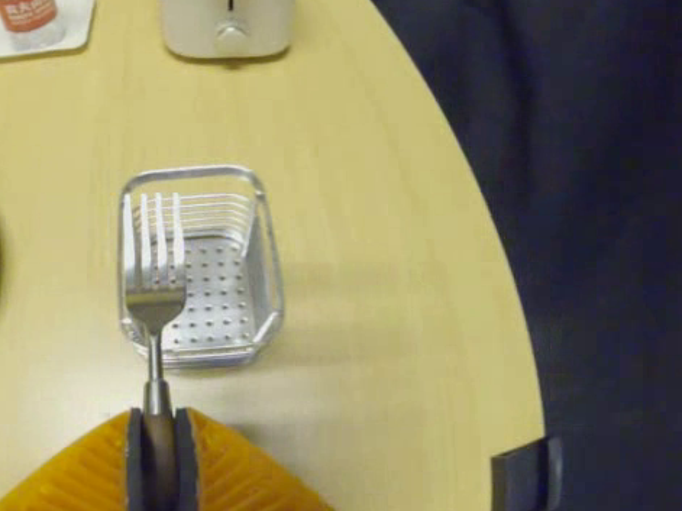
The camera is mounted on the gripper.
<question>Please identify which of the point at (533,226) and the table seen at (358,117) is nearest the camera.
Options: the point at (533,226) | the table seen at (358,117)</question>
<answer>the table seen at (358,117)</answer>
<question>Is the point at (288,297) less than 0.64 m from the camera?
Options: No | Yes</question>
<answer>Yes</answer>
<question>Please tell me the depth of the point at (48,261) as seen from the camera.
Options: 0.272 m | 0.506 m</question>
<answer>0.272 m</answer>
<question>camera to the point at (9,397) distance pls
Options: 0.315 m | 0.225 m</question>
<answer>0.225 m</answer>
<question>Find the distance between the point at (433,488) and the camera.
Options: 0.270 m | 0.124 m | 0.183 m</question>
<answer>0.270 m</answer>
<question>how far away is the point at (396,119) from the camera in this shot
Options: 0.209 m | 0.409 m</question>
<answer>0.409 m</answer>
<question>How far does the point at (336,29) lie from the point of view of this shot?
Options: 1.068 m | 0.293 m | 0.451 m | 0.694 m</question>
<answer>0.451 m</answer>
